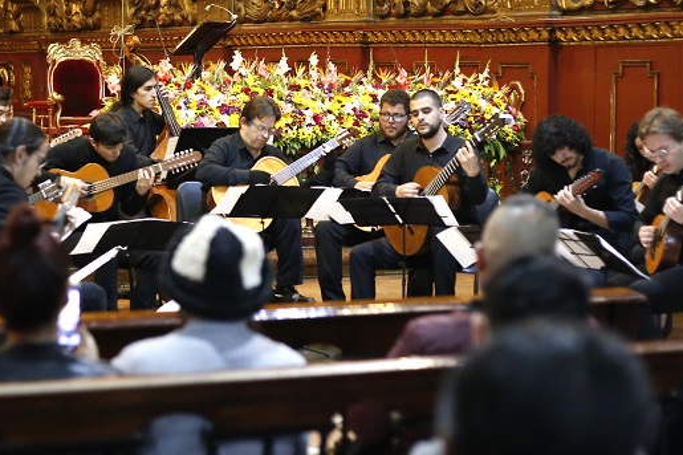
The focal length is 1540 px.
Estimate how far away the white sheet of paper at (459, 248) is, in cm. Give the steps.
Edges: (441, 230), (473, 268)
True size ~ 22.9 cm
Apparent size = sqrt((473 - 441)**2 + (268 - 230)**2) = 50 px
Depth = focal length * true size / apparent size = 1540 * 22.9 / 50 = 705.3 cm
